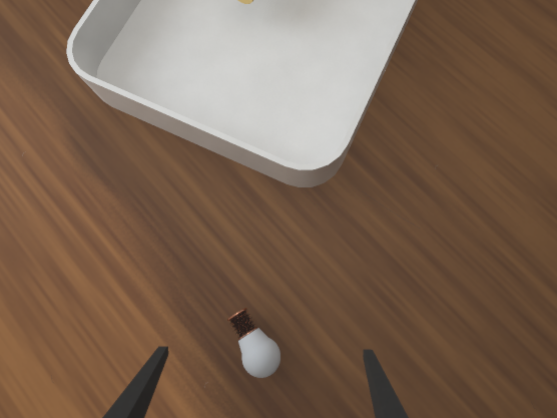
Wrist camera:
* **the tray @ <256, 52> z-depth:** 24 centimeters
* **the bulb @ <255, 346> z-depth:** 19 centimeters
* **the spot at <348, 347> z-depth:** 20 centimeters
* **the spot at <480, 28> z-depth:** 24 centimeters
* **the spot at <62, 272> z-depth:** 22 centimeters
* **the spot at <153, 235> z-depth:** 22 centimeters
